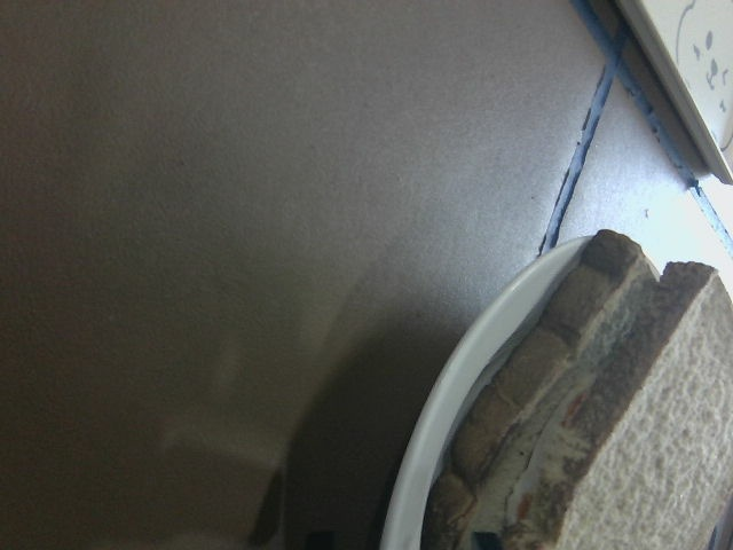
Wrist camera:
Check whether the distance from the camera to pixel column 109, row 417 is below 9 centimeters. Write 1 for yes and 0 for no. 0
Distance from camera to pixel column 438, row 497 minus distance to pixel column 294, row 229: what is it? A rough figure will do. In this image, pixel column 438, row 497 is behind pixel column 294, row 229 by roughly 3 centimeters.
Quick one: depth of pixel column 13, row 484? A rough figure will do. Seen from the camera, pixel column 13, row 484 lies at a depth of 11 centimeters.
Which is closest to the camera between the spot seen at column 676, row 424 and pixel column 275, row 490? In this photo, of the spot seen at column 676, row 424 and pixel column 275, row 490, the one closer to the camera is pixel column 275, row 490.
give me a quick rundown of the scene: A sandwich made with sliced bread sits in a pale round dish at the lower right, cut off by the frame edge. The surface under it is smooth and tiled, with dark joint lines near the top right, and most of the left side is empty and dim. A pale flat object with a simple line drawing on it pokes in at the top right corner.
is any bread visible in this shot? Yes, at the lower right
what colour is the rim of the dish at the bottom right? White
